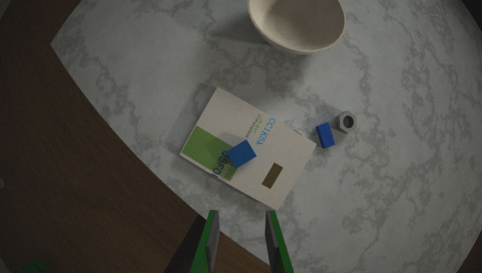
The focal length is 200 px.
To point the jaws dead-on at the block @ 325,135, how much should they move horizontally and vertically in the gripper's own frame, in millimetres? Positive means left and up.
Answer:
[-130, 42]
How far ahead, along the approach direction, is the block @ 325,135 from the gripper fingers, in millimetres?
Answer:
173
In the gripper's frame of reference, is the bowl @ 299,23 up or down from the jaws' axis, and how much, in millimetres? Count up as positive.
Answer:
235
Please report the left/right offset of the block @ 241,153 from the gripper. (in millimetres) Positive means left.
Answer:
2
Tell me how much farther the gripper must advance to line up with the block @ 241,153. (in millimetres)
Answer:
154
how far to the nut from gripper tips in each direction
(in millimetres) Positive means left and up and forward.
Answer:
[-180, 65, 178]
